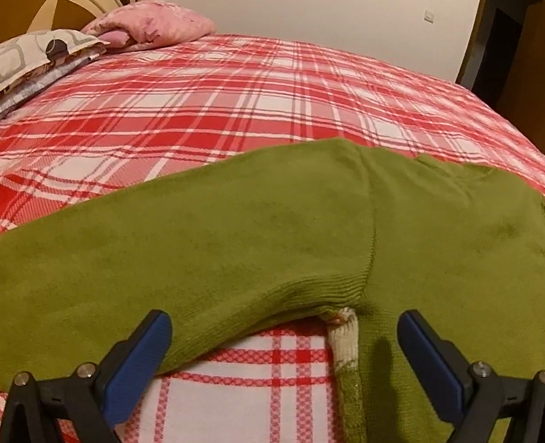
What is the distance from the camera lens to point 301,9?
1.428 metres

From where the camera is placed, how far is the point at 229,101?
0.319 meters

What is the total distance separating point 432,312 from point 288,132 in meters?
0.220

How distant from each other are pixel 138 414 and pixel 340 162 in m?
0.226

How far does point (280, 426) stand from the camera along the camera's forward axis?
8.7 centimetres

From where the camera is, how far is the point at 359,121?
33.4 cm

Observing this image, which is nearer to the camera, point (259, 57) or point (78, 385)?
point (78, 385)

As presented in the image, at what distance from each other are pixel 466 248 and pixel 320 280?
0.437 feet

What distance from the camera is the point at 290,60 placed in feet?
1.903

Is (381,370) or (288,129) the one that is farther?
(288,129)

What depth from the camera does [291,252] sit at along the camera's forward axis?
143mm

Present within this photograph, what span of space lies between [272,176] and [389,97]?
0.430 metres

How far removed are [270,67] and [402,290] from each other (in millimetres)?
510

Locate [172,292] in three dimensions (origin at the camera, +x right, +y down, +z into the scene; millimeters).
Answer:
(-47, 33, 118)

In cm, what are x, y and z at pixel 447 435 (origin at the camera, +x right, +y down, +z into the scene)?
(7.9, 9.7, 7.3)

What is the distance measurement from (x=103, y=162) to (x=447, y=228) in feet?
0.963

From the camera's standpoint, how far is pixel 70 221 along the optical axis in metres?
0.144

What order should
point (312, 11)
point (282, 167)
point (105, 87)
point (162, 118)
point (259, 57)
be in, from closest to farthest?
point (282, 167) → point (162, 118) → point (105, 87) → point (259, 57) → point (312, 11)

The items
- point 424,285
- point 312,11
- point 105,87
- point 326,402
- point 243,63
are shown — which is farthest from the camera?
point 312,11

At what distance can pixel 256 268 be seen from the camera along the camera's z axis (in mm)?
132

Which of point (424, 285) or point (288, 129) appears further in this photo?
point (288, 129)

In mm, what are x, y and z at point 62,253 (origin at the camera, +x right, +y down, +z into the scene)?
(-126, 18, 125)

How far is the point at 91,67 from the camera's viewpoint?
1.612ft
